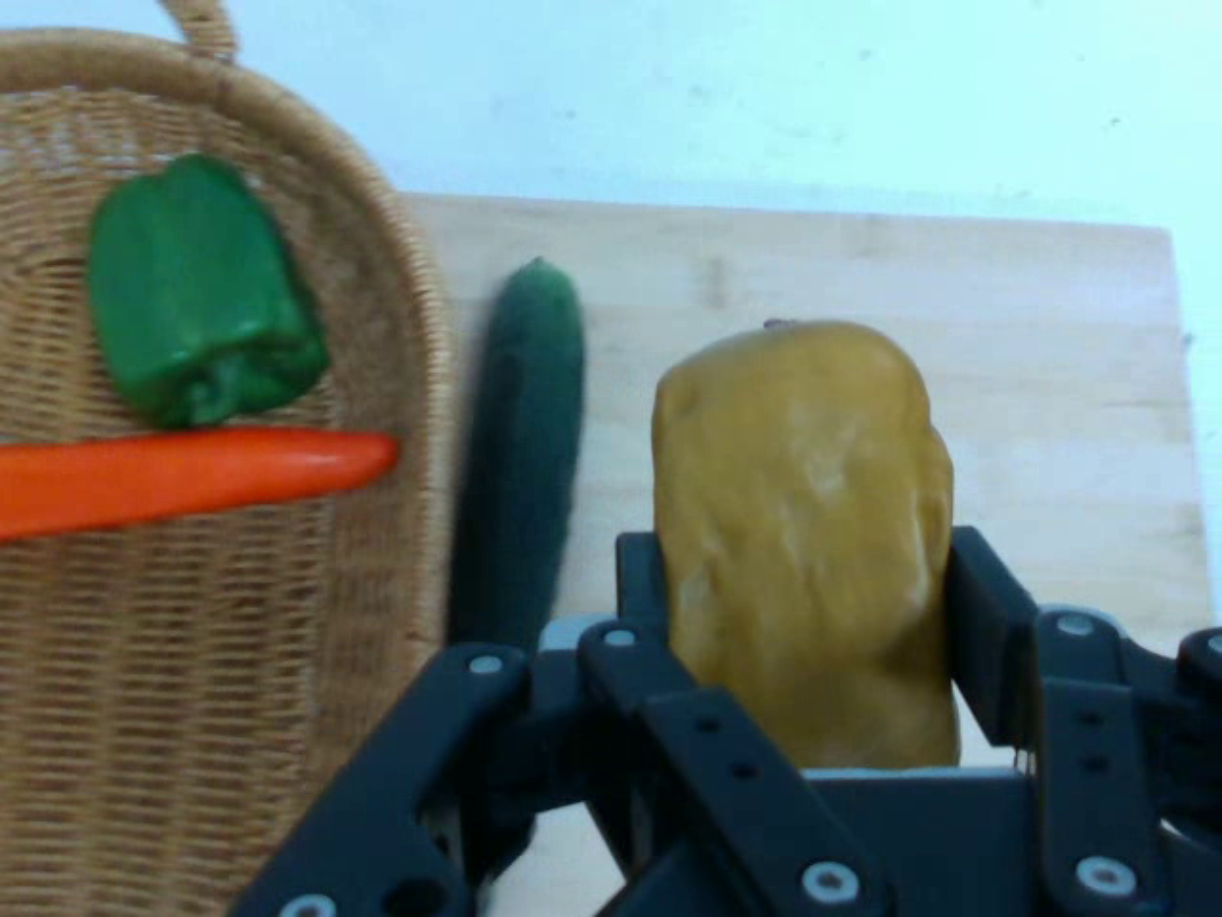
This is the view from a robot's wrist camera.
Which is nearer in depth, the orange carrot or the wooden cutting board?
the orange carrot
how far between the yellow-brown potato at (806, 516) and the wooden cutting board at (1070, 363)
Report lengths in centimetres.
32.6 centimetres
Do you know how wide the green pepper is in centimetres?
6.6 centimetres
